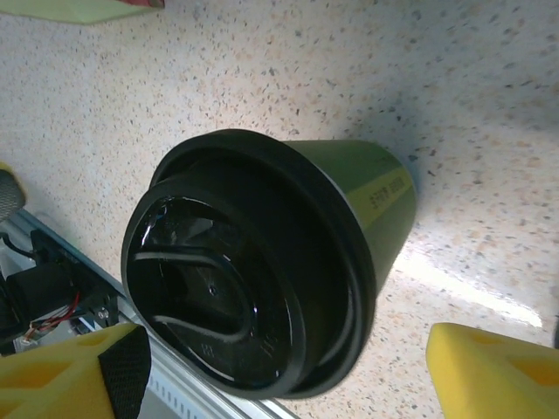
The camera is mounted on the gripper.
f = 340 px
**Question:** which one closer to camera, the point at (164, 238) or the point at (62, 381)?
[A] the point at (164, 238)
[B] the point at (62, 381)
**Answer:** B

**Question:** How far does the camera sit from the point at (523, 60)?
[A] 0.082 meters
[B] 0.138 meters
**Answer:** B

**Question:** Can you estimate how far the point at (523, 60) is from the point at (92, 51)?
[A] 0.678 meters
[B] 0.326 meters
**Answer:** B

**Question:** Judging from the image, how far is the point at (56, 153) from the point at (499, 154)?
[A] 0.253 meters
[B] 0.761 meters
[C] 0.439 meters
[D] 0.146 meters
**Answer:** C

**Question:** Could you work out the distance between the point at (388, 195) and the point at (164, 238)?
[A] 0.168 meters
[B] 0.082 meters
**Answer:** B

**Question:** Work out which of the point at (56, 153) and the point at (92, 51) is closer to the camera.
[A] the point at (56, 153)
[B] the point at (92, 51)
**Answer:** B

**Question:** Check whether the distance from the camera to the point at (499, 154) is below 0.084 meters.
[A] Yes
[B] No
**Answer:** B

